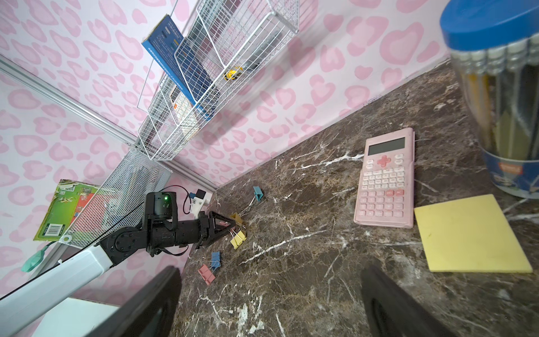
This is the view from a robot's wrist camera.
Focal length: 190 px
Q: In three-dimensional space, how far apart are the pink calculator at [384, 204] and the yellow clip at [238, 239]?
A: Roughly 0.401 metres.
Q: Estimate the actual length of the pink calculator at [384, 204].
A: Roughly 0.161 metres.
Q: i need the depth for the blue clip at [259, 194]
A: Roughly 0.600 metres.
